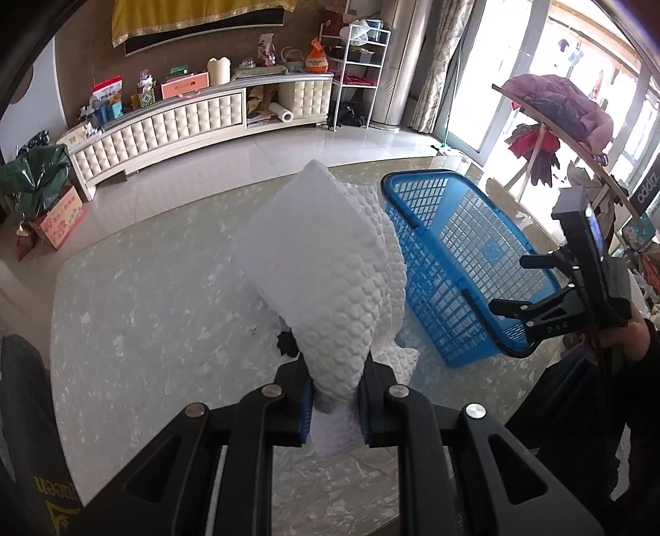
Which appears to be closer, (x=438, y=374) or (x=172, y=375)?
(x=172, y=375)

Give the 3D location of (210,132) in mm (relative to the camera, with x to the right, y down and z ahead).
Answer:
(-729, -848, 1196)

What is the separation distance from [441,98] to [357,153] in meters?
1.04

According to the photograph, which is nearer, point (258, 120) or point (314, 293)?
point (314, 293)

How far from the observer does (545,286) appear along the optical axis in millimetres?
259

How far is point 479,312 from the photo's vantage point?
20.6 cm

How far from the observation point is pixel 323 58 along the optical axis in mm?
1131

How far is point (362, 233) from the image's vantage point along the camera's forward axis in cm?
9.7

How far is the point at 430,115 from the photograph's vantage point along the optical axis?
65.99 inches

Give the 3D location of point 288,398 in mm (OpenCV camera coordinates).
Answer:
(-15, 41, 77)

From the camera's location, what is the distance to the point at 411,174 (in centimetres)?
31.5

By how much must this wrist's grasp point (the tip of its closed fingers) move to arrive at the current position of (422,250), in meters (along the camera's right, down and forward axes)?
(0.098, -0.063, 0.137)

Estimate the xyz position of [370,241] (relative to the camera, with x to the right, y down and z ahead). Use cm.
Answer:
(1.4, -1.3, 9.7)

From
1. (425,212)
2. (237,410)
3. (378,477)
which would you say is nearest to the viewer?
(237,410)

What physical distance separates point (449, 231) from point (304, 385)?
397mm

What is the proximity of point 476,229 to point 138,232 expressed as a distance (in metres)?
0.58

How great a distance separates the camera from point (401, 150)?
5.184 ft

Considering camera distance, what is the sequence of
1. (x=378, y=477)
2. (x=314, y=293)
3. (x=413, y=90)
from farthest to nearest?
(x=413, y=90) > (x=378, y=477) > (x=314, y=293)

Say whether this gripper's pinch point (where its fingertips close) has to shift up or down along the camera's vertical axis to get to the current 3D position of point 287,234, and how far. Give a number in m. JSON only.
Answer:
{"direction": "up", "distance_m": 0.051}

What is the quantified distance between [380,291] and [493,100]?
218.1cm

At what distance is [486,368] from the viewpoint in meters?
0.30

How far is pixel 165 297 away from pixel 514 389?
1.751ft

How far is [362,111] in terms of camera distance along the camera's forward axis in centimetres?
163.9

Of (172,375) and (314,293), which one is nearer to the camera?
(314,293)

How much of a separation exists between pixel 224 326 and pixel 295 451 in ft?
0.57

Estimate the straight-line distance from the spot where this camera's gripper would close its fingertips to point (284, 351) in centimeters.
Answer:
17.3

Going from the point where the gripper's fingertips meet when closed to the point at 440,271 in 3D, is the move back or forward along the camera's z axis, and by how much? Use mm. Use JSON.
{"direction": "forward", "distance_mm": 120}
